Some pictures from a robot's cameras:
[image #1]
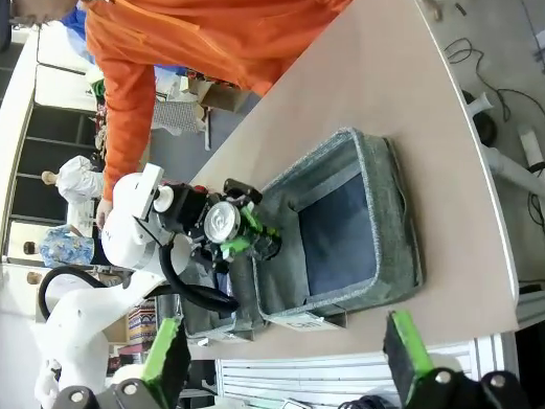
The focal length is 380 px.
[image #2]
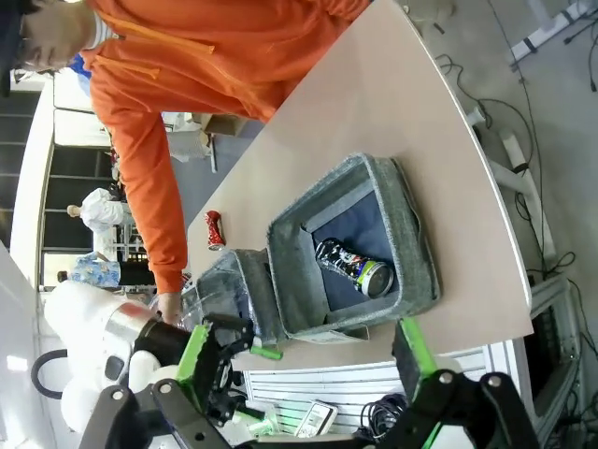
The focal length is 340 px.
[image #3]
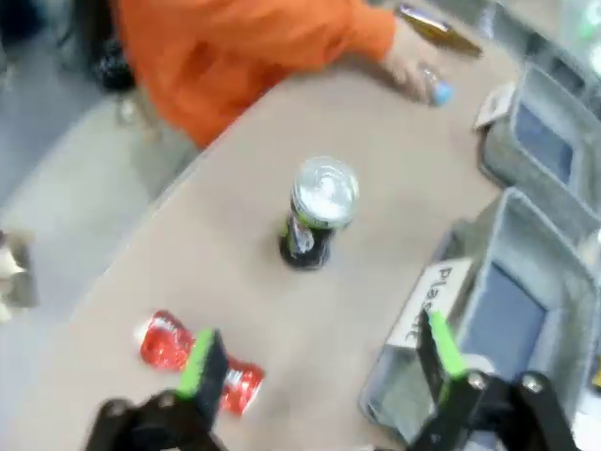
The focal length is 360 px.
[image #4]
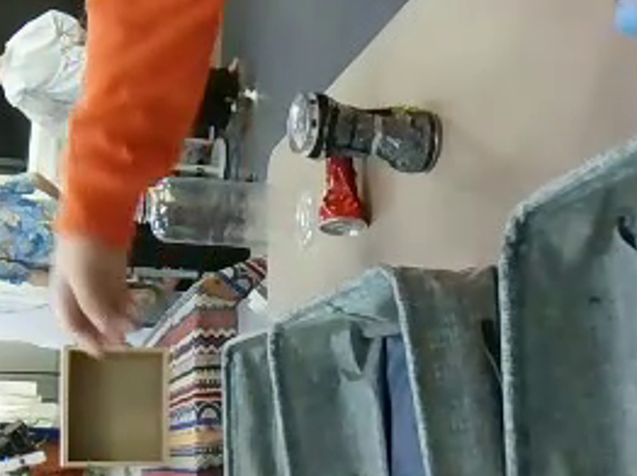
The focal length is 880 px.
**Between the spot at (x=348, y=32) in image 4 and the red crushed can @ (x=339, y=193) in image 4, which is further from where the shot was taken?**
the spot at (x=348, y=32) in image 4

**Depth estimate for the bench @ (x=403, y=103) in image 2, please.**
~48 centimetres

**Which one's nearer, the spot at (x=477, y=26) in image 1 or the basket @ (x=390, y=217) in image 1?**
the basket @ (x=390, y=217) in image 1

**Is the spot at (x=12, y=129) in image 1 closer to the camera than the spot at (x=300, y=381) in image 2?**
no

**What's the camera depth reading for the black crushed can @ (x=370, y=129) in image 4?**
~76 centimetres

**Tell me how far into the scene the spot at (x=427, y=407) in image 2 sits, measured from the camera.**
~9 centimetres

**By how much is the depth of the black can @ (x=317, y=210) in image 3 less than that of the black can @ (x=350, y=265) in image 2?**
22 centimetres

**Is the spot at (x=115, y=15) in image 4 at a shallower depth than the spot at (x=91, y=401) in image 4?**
yes

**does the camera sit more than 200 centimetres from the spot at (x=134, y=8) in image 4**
no

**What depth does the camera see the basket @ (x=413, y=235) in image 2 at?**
~42 centimetres

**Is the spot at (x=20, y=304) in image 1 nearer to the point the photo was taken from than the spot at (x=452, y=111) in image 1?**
no

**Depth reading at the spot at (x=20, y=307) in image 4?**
~491 centimetres

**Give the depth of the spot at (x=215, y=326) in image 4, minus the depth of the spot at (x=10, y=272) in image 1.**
-272 centimetres

